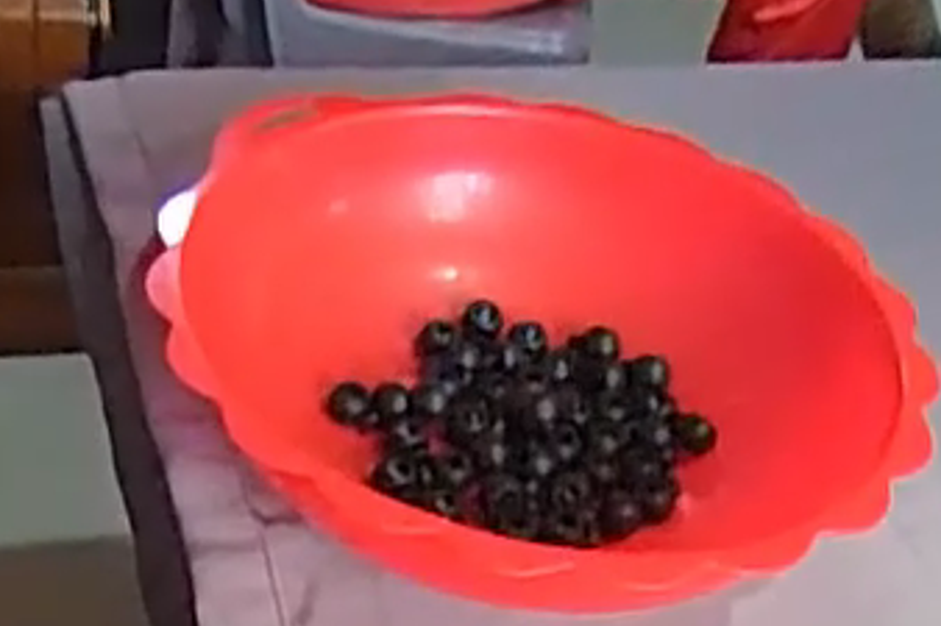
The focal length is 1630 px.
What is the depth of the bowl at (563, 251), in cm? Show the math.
Edges: (150, 304), (938, 381)
Real size: about 26.0 cm
Size in pixels = sqrt((938 - 150)^2 + (381 - 304)^2) = 792 px
Depth = focal length * real size / size in pixels = 1630 * 26.0 / 792 = 53.5 cm
